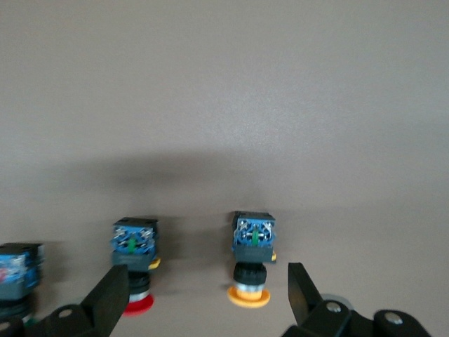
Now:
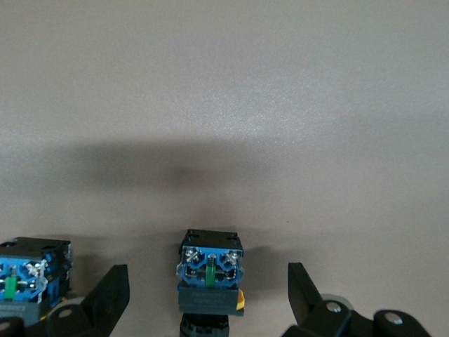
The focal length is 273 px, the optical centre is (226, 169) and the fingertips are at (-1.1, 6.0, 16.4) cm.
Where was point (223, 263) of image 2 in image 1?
[263, 229]
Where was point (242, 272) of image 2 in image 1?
[274, 236]
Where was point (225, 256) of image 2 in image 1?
[264, 225]
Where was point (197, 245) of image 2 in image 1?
[246, 218]
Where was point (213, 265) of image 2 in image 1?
[256, 231]
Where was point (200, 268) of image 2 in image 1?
[249, 232]
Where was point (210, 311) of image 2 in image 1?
[255, 260]
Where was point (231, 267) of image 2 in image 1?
[267, 232]
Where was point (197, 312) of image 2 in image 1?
[247, 261]
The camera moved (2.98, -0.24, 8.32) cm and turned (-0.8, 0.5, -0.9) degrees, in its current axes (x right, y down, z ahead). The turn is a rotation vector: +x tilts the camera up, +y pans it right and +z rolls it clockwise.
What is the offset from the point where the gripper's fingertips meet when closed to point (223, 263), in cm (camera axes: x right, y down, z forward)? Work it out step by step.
Same point in image 1: (263, 229)
Lens distortion: small
With the camera's turn undone = (263, 229) rotated by (0.8, -0.5, 0.9) degrees = (260, 226)
Disparity in x = 260 - 223 = 37 px
Pixels from centre = 260 - 226 = 34 px
Depth = (focal length * move right - pixels from centre * move ahead) / disparity = (273 * 2.98 - 34 * 8.32) / 37 = (813.54 - 282.88) / 37 = 530.66 / 37 = 14.3 cm
Right of the camera = (x - centre x) * depth / focal length = (223 - 226) * 14.3 / 273 = -0.2 cm
Down from the camera = (y - centre y) * depth / focal length = (263 - 169) * 14.3 / 273 = 4.9 cm
Offset = (right, down, depth) - fingertips = (-0.2, 4.9, 14.3) - (-1.1, 6.0, 16.4) = (0.9, -1.1, -2.1) cm
Would closing now pinch that exact spot? maybe
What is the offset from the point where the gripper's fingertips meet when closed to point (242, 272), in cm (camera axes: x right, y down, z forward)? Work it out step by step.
Same point in image 1: (274, 236)
Lens distortion: small
With the camera's turn undone = (274, 236) rotated by (0.8, -0.5, 0.9) degrees = (270, 233)
Disparity in y = 233 - 272 = -39 px
Pixels from centre = 233 - 169 = 64 px
Depth = (focal length * move down - pixels from centre * move ahead) / disparity = (273 * (-0.24) - 64 * 8.32) / (-39) = (-65.52 - 532.48) / (-39) = -598 / (-39) = 15.3 cm
Right of the camera = (x - centre x) * depth / focal length = (242 - 226) * 15.3 / 273 = 0.9 cm
Down from the camera = (y - centre y) * depth / focal length = (272 - 169) * 15.3 / 273 = 5.8 cm
Offset = (right, down, depth) - fingertips = (0.9, 5.8, 15.3) - (-1.1, 6.0, 16.4) = (2.0, -0.2, -1.1) cm
Would closing now pinch that exact spot? yes
